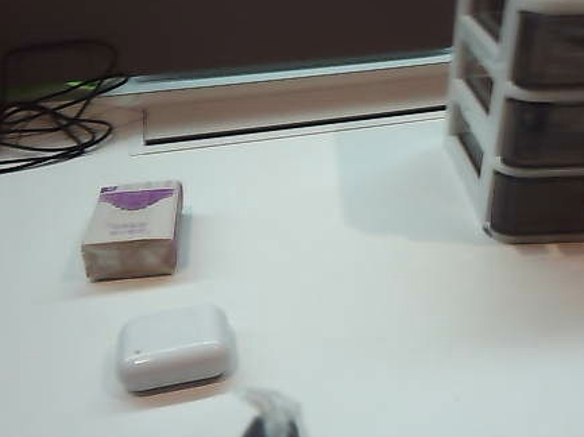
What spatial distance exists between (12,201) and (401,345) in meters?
0.328

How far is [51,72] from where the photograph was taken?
637mm

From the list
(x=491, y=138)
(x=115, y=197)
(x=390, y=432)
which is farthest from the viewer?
(x=115, y=197)

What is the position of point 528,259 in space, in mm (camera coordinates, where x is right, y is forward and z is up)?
(153, 389, -27)

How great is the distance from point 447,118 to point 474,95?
7.9cm

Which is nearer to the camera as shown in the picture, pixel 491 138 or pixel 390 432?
pixel 390 432

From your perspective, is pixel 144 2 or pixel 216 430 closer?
pixel 216 430

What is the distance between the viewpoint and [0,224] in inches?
18.20

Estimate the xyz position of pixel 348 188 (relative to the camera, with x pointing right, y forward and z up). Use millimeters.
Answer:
(45, 480, 24)

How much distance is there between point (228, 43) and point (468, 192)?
1.059 feet

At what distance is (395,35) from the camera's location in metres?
0.675

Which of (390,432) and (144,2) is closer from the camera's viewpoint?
(390,432)

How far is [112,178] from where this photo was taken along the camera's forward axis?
514mm

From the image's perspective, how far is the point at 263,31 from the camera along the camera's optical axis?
25.52 inches

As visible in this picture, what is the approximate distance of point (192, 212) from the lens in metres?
0.463

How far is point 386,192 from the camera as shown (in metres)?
0.473

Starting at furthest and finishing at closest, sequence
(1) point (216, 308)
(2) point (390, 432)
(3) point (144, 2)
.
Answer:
(3) point (144, 2), (1) point (216, 308), (2) point (390, 432)

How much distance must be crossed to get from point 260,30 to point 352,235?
1.039 ft

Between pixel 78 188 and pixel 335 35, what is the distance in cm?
32.2

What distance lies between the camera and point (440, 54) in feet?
2.312

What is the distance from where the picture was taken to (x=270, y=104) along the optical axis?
0.636 m

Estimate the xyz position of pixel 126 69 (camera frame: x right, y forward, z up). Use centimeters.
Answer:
(-17.2, 64.8, 15.5)

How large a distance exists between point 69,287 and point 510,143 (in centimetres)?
28.7
